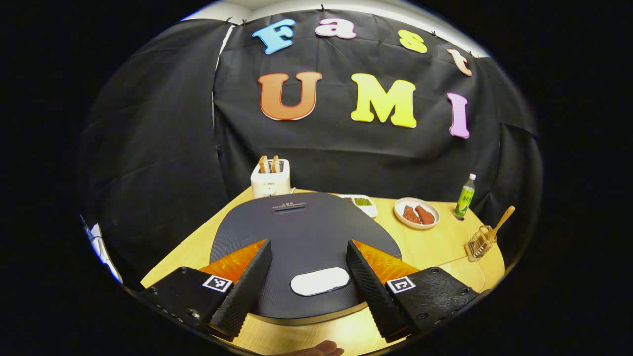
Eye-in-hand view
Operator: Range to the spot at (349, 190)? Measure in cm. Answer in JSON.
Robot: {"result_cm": 83.8}
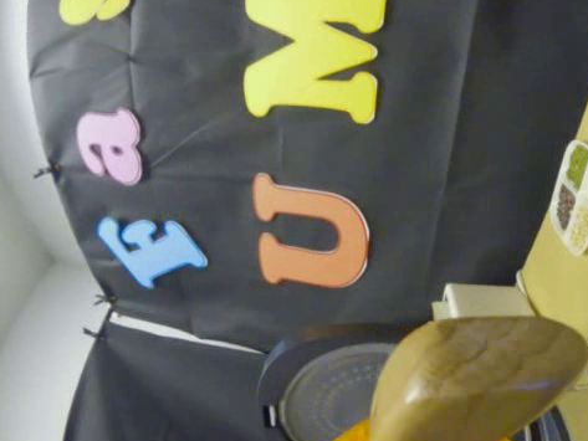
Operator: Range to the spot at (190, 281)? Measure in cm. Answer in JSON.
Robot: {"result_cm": 115.6}
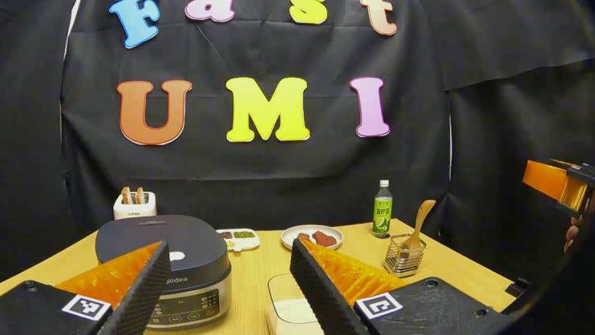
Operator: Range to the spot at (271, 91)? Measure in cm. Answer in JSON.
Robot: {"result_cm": 104.1}
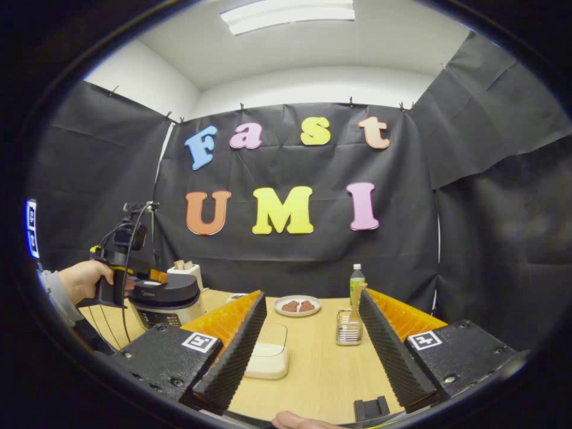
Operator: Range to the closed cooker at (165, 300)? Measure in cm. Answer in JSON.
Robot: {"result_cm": 35.3}
